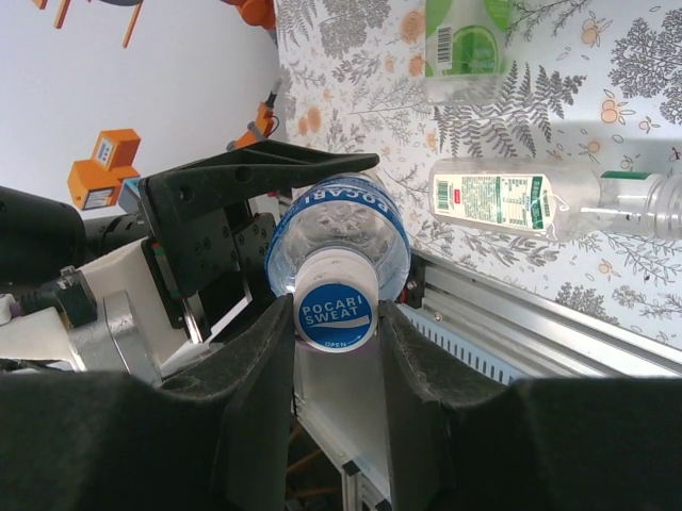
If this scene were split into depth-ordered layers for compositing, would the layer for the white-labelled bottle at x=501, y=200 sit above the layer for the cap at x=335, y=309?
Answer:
No.
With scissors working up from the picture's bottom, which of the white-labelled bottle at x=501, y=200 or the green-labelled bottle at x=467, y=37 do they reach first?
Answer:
The white-labelled bottle.
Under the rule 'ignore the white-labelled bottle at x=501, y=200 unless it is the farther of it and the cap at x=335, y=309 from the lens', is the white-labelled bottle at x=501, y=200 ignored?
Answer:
No.
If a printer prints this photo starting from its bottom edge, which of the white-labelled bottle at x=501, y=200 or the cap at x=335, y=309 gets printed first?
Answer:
The cap.
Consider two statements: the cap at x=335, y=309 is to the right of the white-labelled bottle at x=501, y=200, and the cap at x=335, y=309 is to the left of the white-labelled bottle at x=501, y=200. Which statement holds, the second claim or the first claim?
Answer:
The second claim.
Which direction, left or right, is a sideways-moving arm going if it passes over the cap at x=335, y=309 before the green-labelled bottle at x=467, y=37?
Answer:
Right.
